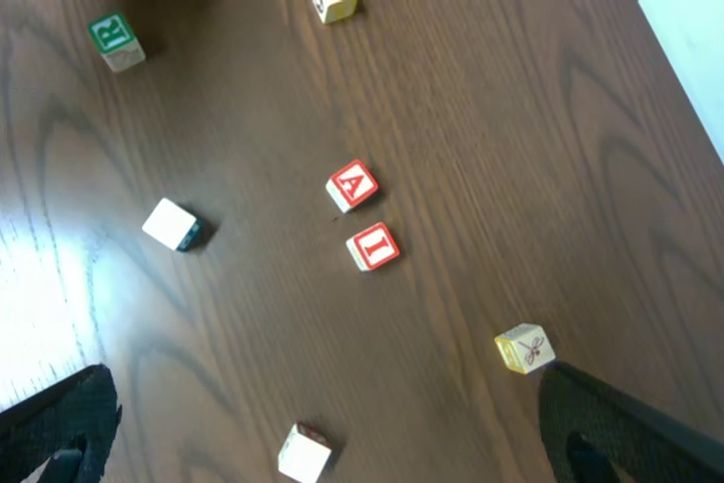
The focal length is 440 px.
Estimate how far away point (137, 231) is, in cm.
36.0
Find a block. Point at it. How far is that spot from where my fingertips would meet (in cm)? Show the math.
Where the fingertips would meet: pixel (319, 399), depth ~ 9.5 cm
Block: pixel (351, 188), depth ~ 35.3 cm
Forward = object depth - fingertip depth = 35.3 - 9.5 = 25.8 cm
Right of the fingertips ~ 2.6 cm
Down from the fingertips ~ -7.6 cm
Distance = sqrt(forward**2 + right**2 + down**2) = sqrt(25.8**2 + 2.6**2 + (-7.6)**2) = 27.0 cm
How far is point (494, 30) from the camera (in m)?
0.421
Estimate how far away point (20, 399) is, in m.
0.336
